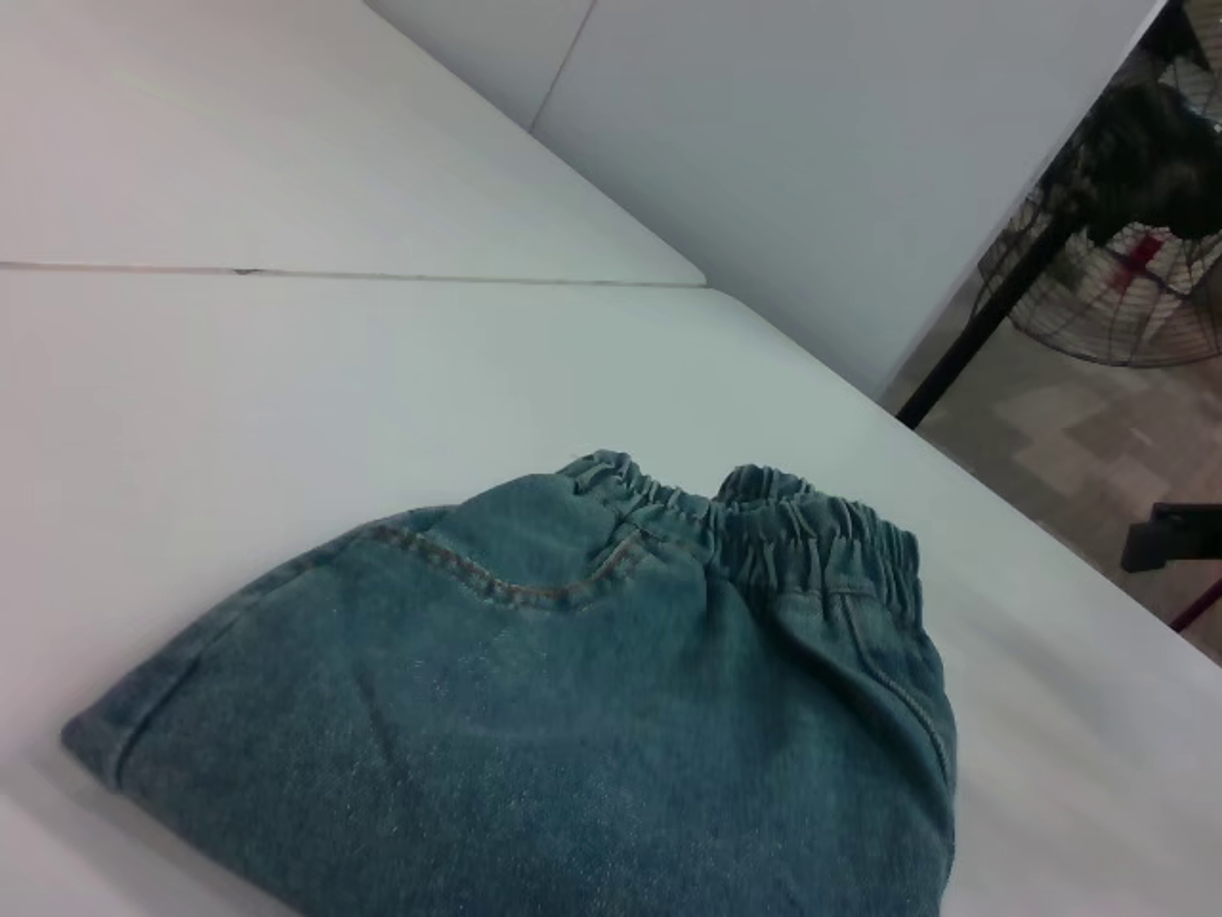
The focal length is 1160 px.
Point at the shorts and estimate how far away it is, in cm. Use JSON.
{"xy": [556, 726], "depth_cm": 30.6}
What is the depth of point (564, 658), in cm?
33.5
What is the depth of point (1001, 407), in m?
4.044
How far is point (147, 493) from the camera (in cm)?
35.5
